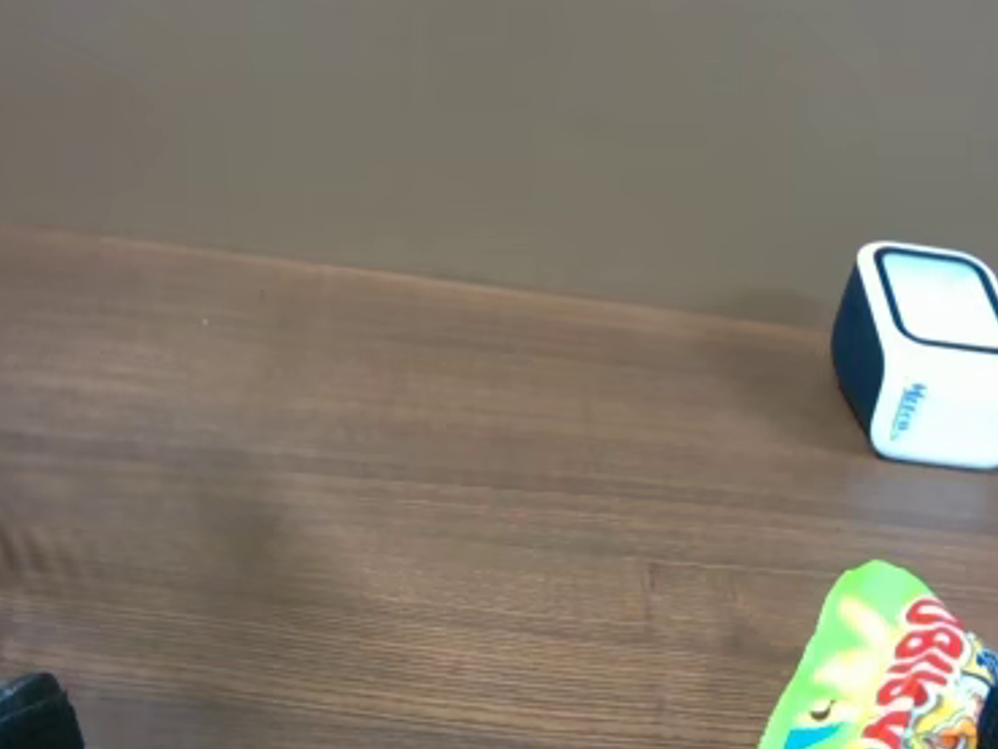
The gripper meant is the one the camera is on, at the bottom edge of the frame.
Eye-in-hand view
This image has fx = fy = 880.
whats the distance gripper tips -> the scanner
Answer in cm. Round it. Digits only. 44
